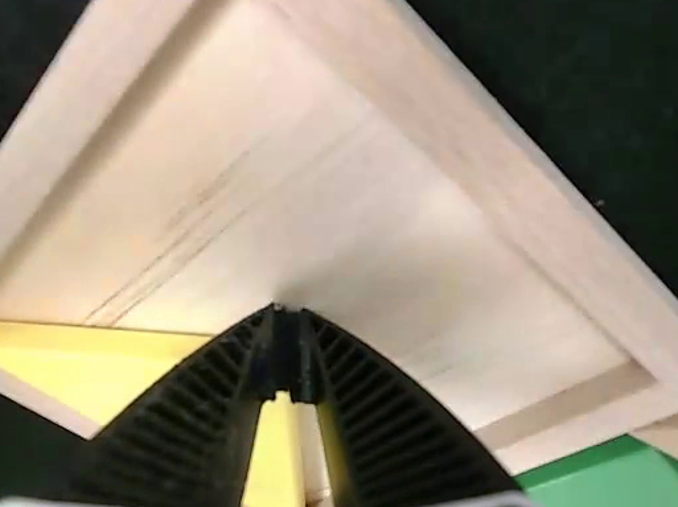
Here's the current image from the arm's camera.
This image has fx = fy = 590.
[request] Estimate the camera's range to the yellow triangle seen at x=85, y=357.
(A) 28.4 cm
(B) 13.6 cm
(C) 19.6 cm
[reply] (B)
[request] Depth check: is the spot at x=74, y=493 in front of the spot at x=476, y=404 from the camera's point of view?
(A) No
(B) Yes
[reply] (B)
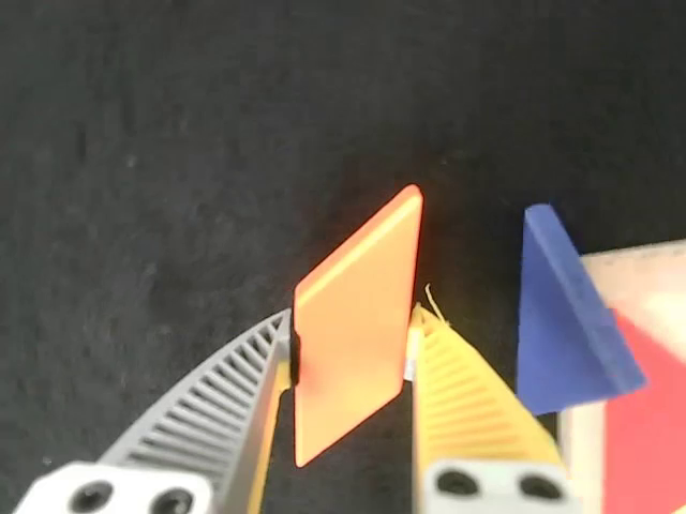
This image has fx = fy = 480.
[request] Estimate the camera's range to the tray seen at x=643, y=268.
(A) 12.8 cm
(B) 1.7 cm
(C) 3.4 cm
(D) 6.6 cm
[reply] (A)
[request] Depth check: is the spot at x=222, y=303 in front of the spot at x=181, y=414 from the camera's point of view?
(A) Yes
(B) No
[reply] (B)
